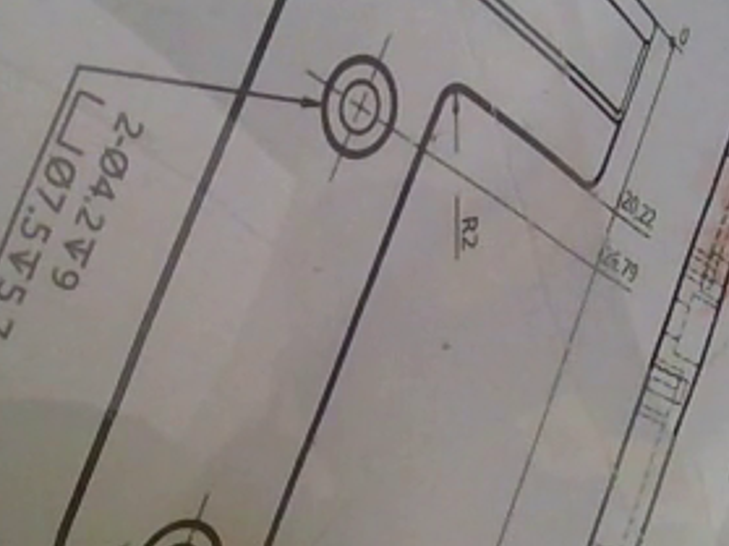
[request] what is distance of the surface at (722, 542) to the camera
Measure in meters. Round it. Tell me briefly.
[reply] I'd estimate 0.14 m.
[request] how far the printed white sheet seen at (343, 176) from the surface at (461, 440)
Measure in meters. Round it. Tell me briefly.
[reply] It comes to 0.03 m.
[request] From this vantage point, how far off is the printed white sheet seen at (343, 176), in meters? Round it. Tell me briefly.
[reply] It's 0.09 m away.
